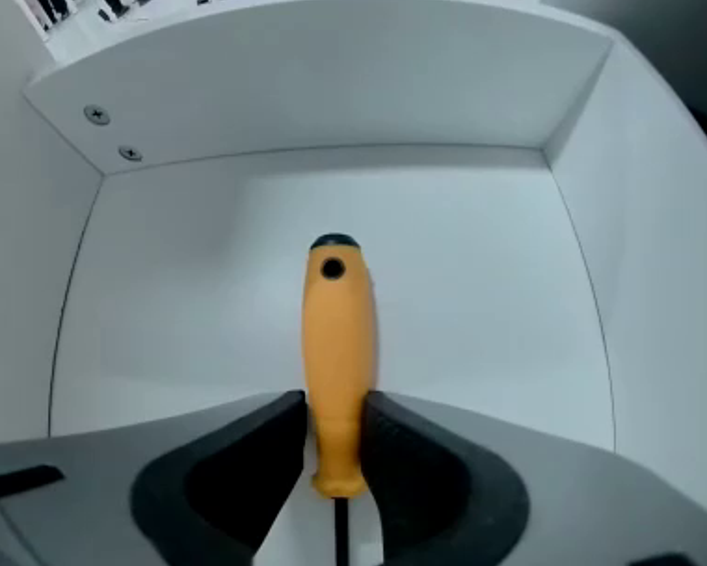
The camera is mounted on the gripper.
- I want to know how far the screwdriver seen at [335, 323] is from the camera.
- The depth is 0.105 metres.
- What's the depth of the drawer seen at [302, 71] in this frame?
- It's 0.102 metres away.
- How far off is the screwdriver seen at [335, 323] from the drawer seen at [302, 71]?
- Around 0.109 metres, point to point.
- ok so the surface at [484, 194] and the surface at [361, 444], which one is further away from the camera in this shot
- It's the surface at [484, 194].
- What's the camera depth reading for the surface at [244, 25]?
- That's 0.078 metres.
- Which is nearer to the camera, would you say: the surface at [246, 352] or the surface at [319, 144]?
- Closer: the surface at [246, 352]
